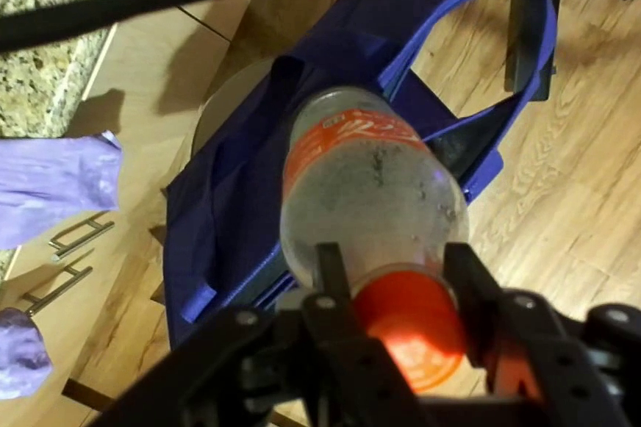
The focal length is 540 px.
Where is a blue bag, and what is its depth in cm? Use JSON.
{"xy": [251, 146], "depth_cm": 61.8}
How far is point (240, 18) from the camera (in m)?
1.212
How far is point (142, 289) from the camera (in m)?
1.461
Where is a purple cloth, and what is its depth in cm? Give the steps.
Location: (3, 187)
Edges: (13, 246), (16, 139)
Size in the image = sqrt((16 - 13)**2 + (246 - 139)**2) = 107 px
Real size ~ 10.9 cm
Depth = focal length * real size / size in the image = 540 * 10.9 / 107 = 55.0 cm
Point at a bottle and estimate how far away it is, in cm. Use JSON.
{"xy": [372, 194], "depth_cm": 17.9}
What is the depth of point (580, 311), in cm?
146.2
